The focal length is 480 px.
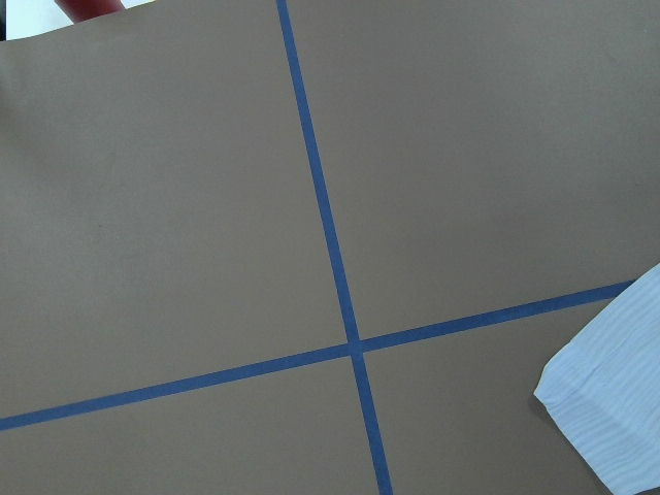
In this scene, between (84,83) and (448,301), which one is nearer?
(448,301)

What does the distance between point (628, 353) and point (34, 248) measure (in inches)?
20.48

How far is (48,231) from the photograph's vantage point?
1.496 ft

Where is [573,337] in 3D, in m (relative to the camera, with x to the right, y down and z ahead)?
(0.189, 0.068, 0.371)

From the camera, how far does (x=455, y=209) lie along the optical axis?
411mm

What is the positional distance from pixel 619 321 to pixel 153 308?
38.2 centimetres

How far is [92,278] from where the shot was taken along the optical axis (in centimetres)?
43.7

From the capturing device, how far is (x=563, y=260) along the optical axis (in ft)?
1.276

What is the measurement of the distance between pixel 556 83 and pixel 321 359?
32.1cm

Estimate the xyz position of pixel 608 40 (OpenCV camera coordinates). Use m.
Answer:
(0.253, -0.191, 0.434)

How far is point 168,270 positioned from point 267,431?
0.165m

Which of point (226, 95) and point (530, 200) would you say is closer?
point (530, 200)

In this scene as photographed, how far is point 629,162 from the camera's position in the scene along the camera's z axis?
0.403 m

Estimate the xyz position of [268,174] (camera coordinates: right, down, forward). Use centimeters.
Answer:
(-5.7, -7.0, 44.2)

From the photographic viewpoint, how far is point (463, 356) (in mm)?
379

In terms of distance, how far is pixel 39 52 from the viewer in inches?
20.29

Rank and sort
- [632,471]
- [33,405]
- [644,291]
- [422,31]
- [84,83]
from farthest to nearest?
[84,83]
[422,31]
[33,405]
[644,291]
[632,471]

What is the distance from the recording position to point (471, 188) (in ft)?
1.360

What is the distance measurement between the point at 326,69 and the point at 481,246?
0.225m

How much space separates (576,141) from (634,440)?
0.241 meters

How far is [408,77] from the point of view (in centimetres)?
45.0

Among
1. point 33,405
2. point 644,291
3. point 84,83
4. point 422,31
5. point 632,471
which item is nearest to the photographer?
point 632,471
